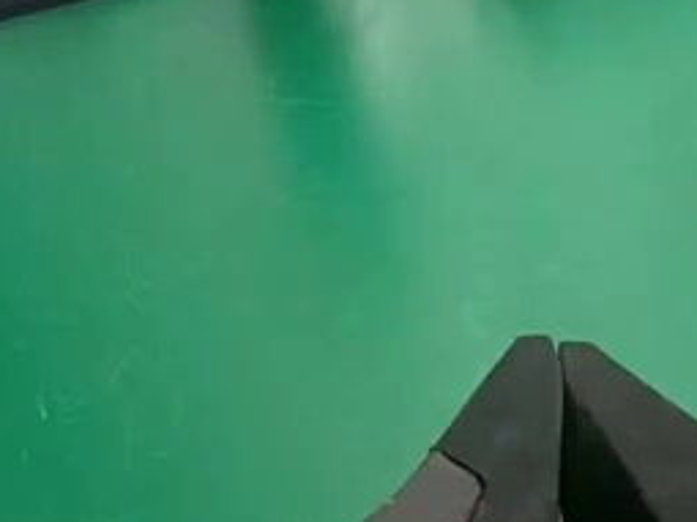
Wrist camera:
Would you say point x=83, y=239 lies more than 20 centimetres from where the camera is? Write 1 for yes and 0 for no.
1
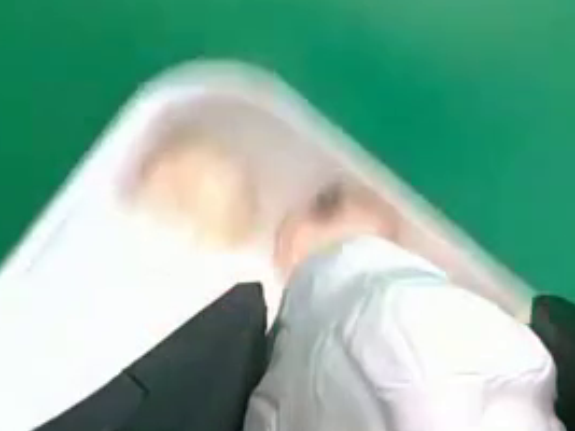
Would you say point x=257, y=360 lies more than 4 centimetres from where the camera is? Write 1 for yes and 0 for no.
1
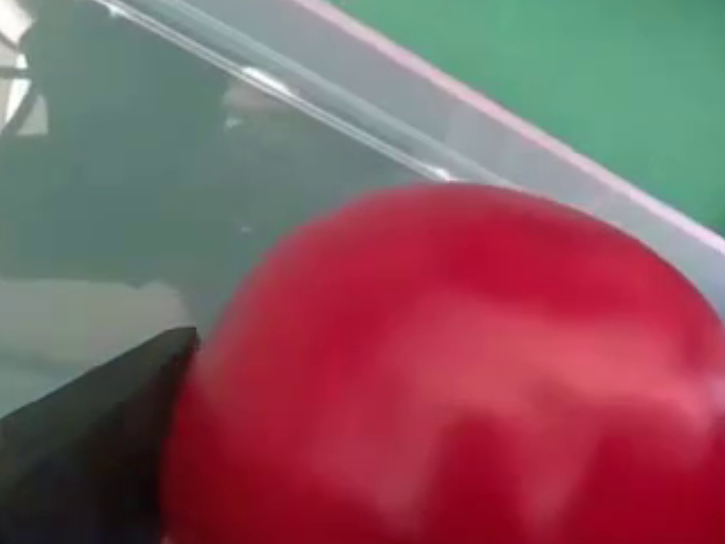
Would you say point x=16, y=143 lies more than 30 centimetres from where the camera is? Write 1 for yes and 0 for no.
0
